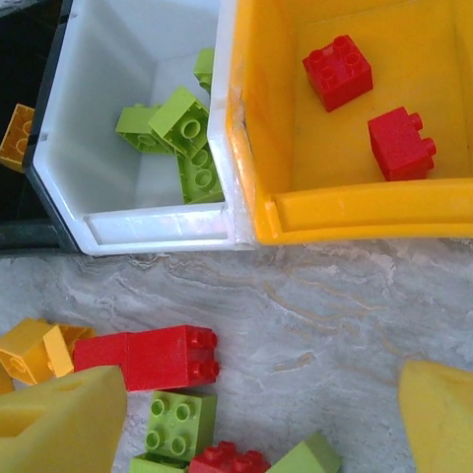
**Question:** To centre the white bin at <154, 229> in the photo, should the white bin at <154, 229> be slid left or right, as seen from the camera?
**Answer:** Right

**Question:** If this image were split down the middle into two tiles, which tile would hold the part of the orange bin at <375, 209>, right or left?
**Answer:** Right

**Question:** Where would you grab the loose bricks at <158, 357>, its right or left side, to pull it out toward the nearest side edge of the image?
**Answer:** Left

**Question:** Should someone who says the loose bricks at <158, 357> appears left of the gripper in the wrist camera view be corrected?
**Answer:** No

